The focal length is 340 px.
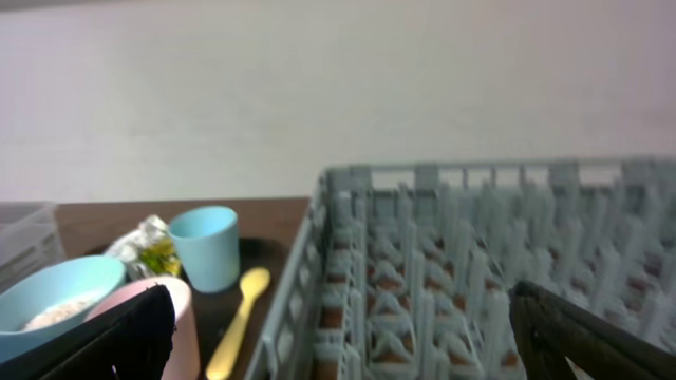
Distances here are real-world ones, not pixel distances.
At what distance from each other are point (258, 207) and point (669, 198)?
606mm

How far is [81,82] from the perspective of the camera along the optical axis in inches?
23.73

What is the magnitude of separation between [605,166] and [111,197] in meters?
0.85

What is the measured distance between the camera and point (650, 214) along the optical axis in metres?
0.45

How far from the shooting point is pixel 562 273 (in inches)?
14.43

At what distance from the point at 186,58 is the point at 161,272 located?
36.1 centimetres

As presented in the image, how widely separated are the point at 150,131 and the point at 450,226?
545 millimetres

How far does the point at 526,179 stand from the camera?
0.49 meters

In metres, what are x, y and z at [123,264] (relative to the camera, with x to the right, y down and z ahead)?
(-0.246, 0.089, 0.395)

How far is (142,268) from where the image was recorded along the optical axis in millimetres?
403

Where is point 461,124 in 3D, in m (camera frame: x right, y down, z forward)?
(0.214, -0.109, 0.581)

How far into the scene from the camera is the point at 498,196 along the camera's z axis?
478 millimetres

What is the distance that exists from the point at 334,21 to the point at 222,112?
0.24 m

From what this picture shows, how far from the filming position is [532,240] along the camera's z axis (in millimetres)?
453

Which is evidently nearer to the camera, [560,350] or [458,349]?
[560,350]

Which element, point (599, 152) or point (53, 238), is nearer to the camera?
point (53, 238)

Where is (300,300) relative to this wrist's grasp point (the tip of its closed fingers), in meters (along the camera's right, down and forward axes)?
(-0.028, 0.059, 0.192)

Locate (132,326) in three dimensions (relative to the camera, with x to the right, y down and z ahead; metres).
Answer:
(-0.048, 0.033, 0.080)

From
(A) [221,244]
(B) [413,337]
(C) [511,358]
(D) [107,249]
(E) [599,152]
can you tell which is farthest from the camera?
(E) [599,152]

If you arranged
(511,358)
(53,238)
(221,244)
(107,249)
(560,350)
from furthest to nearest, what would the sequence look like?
(107,249)
(53,238)
(221,244)
(511,358)
(560,350)

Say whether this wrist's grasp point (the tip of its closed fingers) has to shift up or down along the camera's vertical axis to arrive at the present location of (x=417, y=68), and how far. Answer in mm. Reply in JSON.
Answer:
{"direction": "up", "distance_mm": 229}

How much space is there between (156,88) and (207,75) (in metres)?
0.10

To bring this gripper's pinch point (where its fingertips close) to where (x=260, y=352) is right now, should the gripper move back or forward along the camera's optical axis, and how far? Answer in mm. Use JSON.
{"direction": "forward", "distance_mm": 113}

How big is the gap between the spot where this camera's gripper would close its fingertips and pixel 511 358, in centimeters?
26.2

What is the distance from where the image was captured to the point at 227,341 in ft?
1.09

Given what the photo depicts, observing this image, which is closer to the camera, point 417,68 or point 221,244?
point 221,244

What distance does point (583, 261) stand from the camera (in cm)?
41.0
